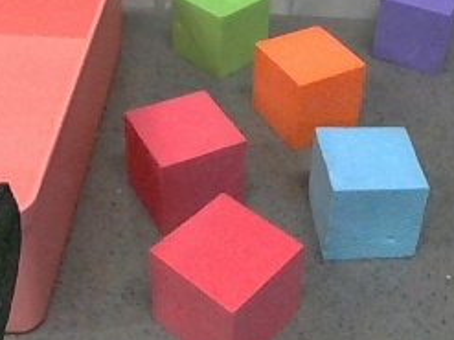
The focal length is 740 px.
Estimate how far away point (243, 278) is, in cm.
37.4
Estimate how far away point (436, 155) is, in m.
0.557
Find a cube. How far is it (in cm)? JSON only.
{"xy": [227, 271], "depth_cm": 37.7}
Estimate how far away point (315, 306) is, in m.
0.432
